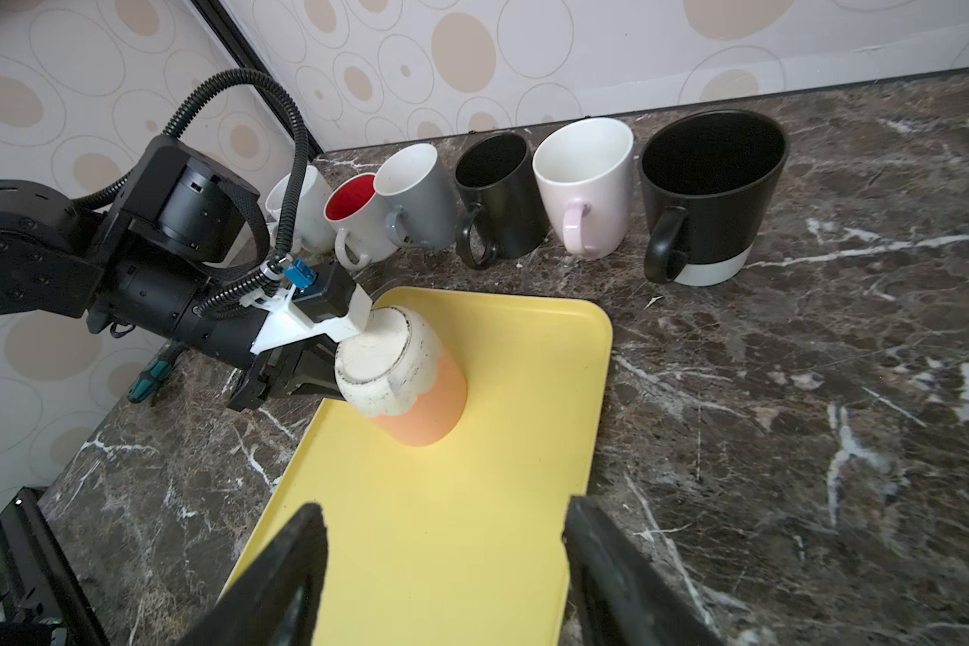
After mirroring the image left-to-right, on which side of the gripper, left or right, would the mug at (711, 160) sit?
Options: left | right

left

Would nudging the camera leftward bring the handle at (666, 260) closer to the middle of the view?
Options: no | yes

no

Starting from the centre of the picture, which direction leads away from the handle, left or right?
Options: left | right

left

Sorting by position in the frame with the lowest in the image listed first, which of the mug or the handle comes first?
Options: the mug | the handle

the handle

